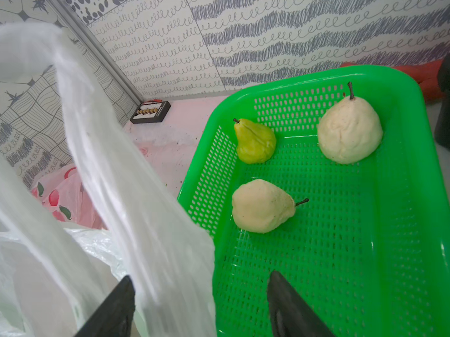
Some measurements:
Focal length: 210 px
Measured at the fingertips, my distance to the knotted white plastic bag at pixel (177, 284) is 0.4 in.
